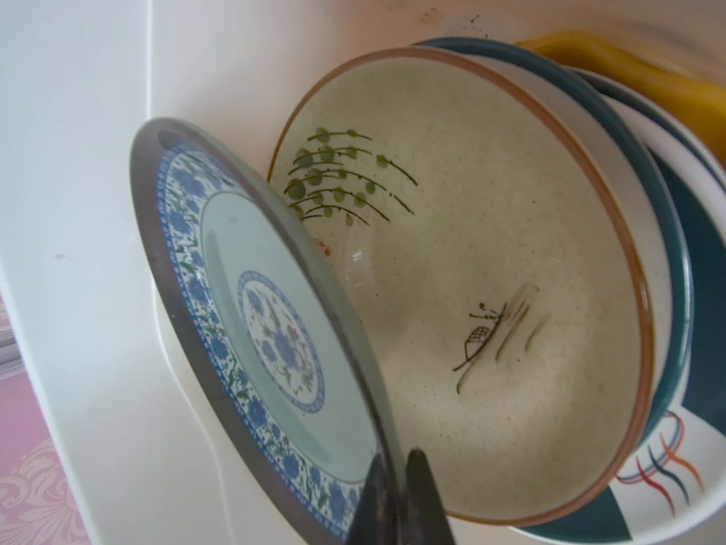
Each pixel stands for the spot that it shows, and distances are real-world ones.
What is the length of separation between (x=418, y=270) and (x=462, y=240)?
28mm

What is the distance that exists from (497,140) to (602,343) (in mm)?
70

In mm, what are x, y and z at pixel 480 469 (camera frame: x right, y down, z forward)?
(51, 79, 153)

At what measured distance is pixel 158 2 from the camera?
11.5 cm

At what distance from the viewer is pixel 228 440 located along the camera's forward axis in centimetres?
18.3

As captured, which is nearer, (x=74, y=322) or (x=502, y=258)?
(x=502, y=258)

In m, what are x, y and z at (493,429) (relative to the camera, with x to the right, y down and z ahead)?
(0.057, 0.063, 0.152)

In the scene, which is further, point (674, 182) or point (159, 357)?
point (159, 357)

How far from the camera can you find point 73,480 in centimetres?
16.1

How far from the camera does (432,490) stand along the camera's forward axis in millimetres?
75

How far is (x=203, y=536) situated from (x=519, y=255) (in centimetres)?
16.3

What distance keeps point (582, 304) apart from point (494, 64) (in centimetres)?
7.5

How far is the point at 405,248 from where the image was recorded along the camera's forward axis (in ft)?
0.526

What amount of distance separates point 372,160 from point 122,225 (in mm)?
103

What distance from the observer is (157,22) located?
0.118m

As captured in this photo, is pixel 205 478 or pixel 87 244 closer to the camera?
pixel 87 244

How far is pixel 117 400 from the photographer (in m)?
0.179

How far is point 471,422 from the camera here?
15.9 cm

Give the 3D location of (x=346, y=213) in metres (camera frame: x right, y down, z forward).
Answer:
(-0.007, -0.026, 0.174)

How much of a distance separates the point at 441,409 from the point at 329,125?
0.429 ft

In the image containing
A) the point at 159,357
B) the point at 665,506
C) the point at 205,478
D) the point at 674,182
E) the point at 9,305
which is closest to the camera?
the point at 674,182

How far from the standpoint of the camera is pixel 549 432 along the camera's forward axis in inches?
5.16

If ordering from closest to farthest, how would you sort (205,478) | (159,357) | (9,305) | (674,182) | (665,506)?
1. (674,182)
2. (665,506)
3. (9,305)
4. (205,478)
5. (159,357)
